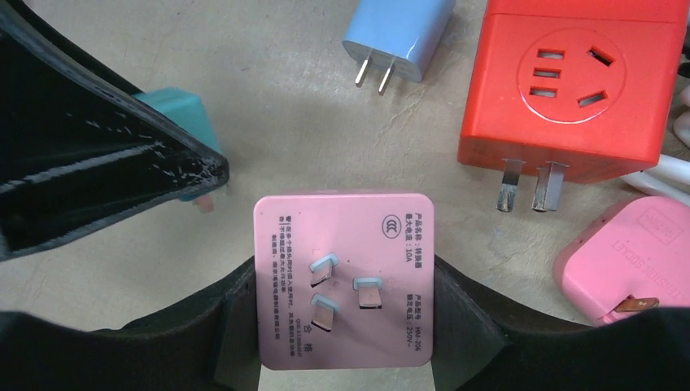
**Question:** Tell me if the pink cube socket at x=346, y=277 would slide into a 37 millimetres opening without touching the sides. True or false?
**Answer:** False.

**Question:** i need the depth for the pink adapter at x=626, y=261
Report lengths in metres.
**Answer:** About 0.139 metres.

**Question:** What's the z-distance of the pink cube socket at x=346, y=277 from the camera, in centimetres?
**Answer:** About 11.4 centimetres.

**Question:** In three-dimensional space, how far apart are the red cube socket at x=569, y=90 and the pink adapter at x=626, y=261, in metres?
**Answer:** About 0.077 metres.

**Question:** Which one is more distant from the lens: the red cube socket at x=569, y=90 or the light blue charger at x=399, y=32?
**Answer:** The light blue charger.

